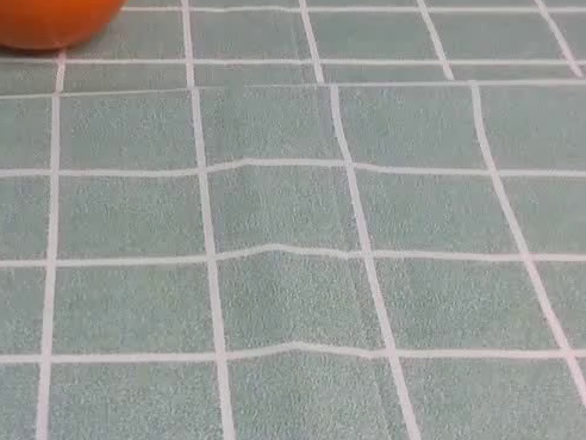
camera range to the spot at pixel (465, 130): 38.6 cm
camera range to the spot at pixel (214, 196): 34.7 cm
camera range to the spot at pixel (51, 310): 30.2 cm
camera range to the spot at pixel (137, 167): 35.5 cm
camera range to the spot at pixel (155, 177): 35.2 cm
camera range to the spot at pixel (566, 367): 30.5 cm
